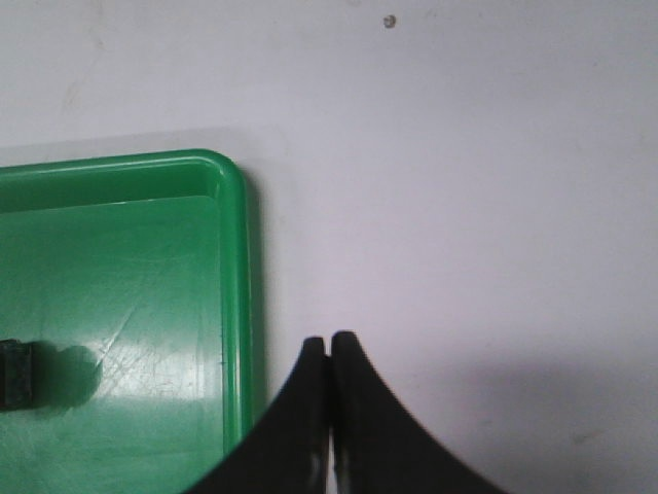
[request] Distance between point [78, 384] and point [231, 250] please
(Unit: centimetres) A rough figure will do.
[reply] 12 centimetres.
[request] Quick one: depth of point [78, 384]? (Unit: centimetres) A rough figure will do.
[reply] 29 centimetres.
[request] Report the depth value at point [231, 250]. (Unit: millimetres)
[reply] 285 millimetres.
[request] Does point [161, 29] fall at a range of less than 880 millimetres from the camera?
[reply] Yes.
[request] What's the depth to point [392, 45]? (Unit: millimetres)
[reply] 346 millimetres.
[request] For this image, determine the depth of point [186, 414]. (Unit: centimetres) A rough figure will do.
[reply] 28 centimetres.
